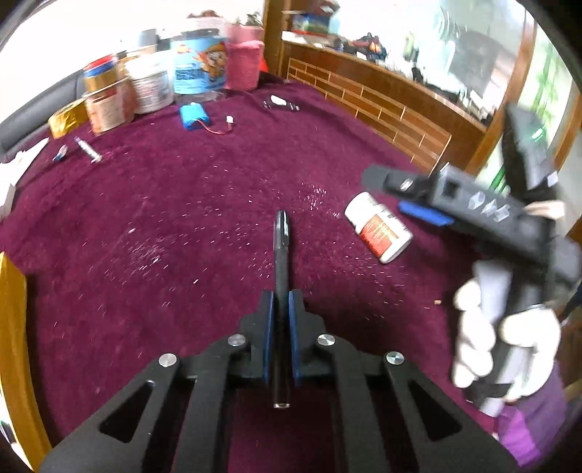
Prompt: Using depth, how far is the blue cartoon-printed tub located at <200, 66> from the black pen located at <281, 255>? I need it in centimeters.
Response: I'd say 32.8 cm.

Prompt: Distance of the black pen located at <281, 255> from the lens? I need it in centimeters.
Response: 15.3 cm.

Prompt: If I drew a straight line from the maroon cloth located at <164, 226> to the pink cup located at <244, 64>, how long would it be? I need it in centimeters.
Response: About 34.8 cm, straight-line.

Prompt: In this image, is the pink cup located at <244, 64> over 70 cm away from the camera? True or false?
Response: false

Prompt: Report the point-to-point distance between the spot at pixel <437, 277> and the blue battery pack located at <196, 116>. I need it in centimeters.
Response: Somewhere around 34.1 cm.

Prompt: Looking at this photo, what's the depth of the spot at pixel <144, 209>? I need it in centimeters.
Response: 17.6 cm.

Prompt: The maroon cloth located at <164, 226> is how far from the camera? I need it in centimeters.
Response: Close to 16.8 cm.

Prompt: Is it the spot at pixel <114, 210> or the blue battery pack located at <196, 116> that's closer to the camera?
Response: The spot at pixel <114, 210> is in front.

